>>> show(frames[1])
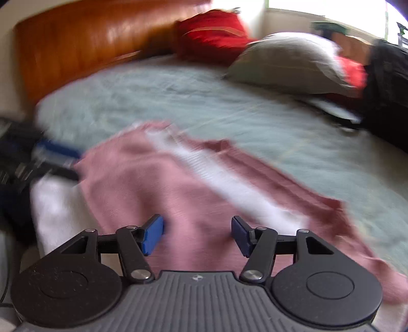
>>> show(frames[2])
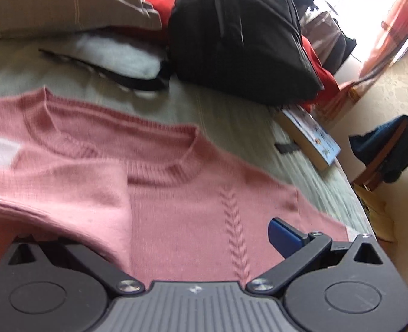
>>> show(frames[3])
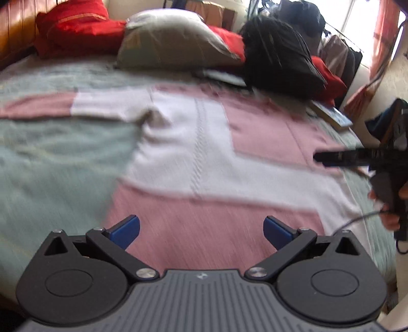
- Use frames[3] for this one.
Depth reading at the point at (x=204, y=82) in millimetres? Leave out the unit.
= 558
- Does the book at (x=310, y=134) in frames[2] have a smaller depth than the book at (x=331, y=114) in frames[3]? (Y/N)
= Y
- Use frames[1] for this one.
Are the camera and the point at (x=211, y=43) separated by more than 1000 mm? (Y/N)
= N
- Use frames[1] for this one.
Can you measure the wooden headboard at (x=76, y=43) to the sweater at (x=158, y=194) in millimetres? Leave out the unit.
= 1151
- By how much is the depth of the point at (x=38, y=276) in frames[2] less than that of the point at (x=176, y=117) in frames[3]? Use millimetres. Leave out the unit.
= 296
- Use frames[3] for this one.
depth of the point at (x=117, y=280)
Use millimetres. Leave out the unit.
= 53
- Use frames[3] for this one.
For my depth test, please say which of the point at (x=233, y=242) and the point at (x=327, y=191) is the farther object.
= point at (x=327, y=191)
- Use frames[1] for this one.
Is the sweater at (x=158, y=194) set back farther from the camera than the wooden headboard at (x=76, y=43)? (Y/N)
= N
